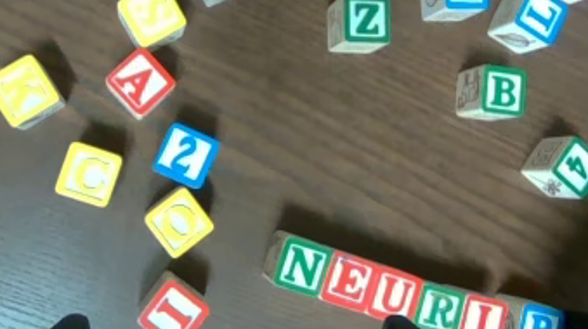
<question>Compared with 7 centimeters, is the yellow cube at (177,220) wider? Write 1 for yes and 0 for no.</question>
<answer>0</answer>
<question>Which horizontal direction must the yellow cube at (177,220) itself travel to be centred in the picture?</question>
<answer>right</answer>
